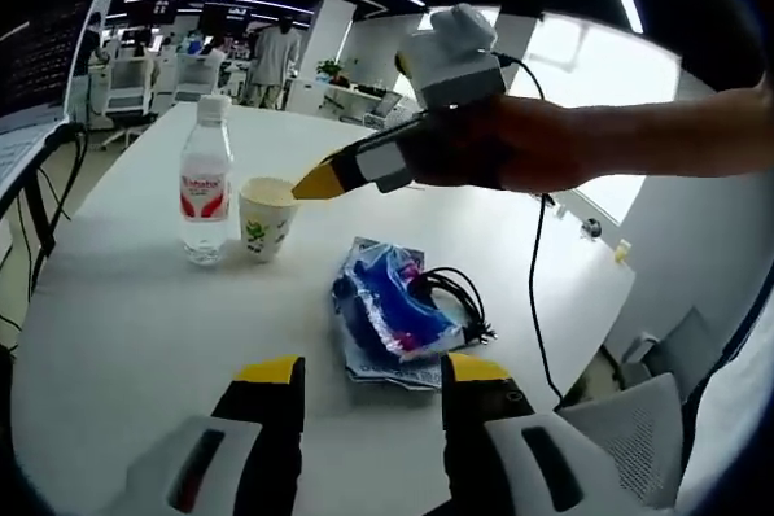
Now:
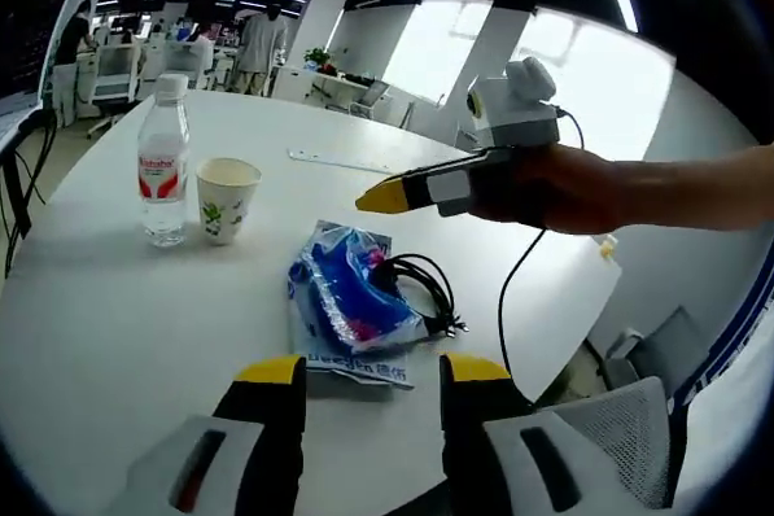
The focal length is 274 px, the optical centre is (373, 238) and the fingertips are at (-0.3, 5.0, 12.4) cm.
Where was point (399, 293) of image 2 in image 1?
[435, 304]
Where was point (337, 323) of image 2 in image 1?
[384, 335]
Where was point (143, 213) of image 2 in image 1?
[182, 230]
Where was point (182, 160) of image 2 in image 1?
[227, 180]
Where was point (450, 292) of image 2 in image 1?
[480, 302]
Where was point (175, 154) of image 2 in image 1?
[221, 175]
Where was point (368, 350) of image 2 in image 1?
[414, 359]
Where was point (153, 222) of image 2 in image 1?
[194, 240]
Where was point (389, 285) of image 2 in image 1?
[426, 298]
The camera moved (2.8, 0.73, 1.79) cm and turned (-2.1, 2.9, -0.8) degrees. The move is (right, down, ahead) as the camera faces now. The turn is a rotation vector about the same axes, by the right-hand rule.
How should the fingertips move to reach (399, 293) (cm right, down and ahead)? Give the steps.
Same point in image 1: (435, 304)
Lens distortion: too large to triangulate
Estimated depth ≈ 29.1 cm
Right of the camera ≈ 2.8 cm
Down from the camera ≈ 6.0 cm
Offset = (right, down, depth) − fingertips = (2.8, 6.0, 29.1) − (-0.3, 5.0, 12.4) = (3.1, 1.0, 16.7) cm
Between the fingers? no
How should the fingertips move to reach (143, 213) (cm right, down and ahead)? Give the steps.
Same point in image 1: (182, 230)
Lens distortion: too large to triangulate
Estimated depth ≈ 20.4 cm
Right of the camera ≈ -23.5 cm
Down from the camera ≈ -2.5 cm
Offset = (right, down, depth) − fingertips = (-23.5, -2.5, 20.4) − (-0.3, 5.0, 12.4) = (-23.2, -7.5, 8.0) cm
Between the fingers? no
